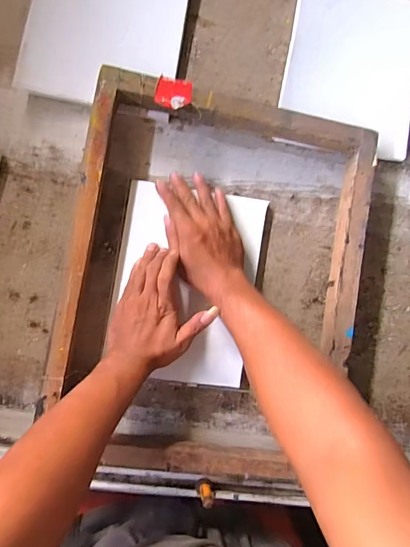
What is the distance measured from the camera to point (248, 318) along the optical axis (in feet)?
1.450

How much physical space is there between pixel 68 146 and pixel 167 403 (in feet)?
1.257

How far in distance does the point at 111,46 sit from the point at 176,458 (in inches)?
22.04

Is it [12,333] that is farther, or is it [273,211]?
[273,211]

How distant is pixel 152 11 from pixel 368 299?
0.528 meters

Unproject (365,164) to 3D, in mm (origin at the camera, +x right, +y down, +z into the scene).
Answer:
(228, -155, 548)

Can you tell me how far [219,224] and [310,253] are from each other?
15.5cm

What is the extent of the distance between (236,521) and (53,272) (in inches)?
17.55

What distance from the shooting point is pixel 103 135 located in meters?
0.500

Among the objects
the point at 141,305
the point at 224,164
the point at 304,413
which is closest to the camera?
the point at 304,413

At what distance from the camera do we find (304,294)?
1.924ft

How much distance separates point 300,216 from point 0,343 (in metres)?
0.458

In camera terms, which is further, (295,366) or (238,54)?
(238,54)

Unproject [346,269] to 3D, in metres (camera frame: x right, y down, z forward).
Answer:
(0.198, -0.007, 0.544)

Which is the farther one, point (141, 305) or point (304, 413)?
point (141, 305)

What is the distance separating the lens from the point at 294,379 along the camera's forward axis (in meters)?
0.371

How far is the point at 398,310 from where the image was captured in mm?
599

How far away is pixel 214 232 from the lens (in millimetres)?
521

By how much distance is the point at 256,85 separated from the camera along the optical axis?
576mm

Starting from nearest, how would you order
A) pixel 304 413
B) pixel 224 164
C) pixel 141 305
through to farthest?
pixel 304 413
pixel 141 305
pixel 224 164

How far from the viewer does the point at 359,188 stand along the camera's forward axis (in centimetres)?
54.6

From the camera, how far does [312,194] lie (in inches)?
23.33

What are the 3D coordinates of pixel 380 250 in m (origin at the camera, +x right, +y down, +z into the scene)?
(0.272, -0.036, 0.602)
